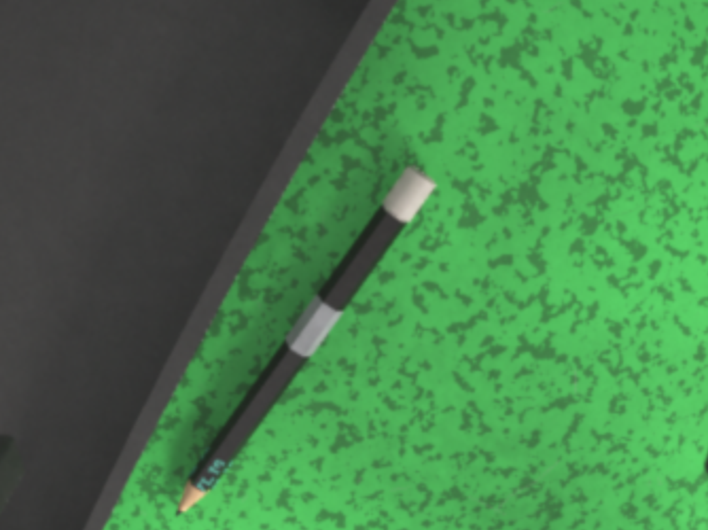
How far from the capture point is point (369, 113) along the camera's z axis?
19.2 centimetres

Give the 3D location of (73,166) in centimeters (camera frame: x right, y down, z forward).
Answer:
(-8.7, -3.1, 19.2)

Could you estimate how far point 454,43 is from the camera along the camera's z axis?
7.33 inches

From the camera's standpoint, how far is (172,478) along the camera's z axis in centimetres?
22.5

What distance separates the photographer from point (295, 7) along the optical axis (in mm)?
180

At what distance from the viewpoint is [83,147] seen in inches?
7.51

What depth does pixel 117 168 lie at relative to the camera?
0.632ft

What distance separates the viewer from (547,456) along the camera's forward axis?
0.22 metres

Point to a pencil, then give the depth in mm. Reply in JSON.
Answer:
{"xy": [310, 331], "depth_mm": 200}

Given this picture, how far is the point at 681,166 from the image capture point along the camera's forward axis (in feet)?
0.64

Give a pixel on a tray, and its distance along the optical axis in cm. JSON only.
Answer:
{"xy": [5, 153], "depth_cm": 19.1}

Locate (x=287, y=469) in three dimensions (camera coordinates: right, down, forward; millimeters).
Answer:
(-23, 71, 224)
